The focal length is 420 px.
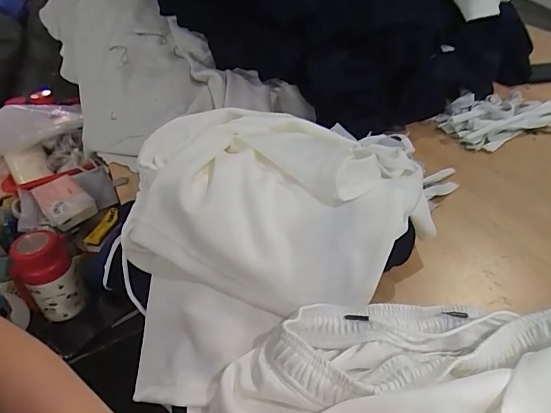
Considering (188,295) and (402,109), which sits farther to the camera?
(402,109)

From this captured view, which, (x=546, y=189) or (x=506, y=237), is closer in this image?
(x=506, y=237)

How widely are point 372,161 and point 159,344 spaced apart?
30.2 cm

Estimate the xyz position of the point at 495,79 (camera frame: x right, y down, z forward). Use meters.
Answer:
(0.436, -0.252, 0.815)

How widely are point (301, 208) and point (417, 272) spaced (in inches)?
7.56

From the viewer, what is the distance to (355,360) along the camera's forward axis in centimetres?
41.0

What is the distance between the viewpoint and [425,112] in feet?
2.55

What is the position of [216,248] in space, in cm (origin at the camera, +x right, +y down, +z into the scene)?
(-6.0, 4.2, 42.2)

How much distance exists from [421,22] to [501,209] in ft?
1.06

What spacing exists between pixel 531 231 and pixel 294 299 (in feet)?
1.17

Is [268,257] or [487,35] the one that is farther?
[487,35]

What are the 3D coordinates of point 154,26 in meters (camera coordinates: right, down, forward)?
(-0.253, -0.378, 0.882)

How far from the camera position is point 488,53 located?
77.0 cm

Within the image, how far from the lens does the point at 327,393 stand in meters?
0.36

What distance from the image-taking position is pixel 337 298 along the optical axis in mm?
443

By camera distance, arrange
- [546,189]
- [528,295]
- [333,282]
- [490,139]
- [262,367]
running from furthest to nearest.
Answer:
[490,139], [546,189], [528,295], [333,282], [262,367]

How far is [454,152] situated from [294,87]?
306 mm

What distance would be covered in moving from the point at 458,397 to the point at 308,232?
202 mm

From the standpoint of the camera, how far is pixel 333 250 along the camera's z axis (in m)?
0.43

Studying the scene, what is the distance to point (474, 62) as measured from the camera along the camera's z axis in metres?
0.79

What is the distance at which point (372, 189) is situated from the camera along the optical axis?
0.45 metres

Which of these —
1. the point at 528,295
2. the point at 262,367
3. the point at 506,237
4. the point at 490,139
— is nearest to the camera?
the point at 262,367

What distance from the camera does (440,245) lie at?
55.0cm
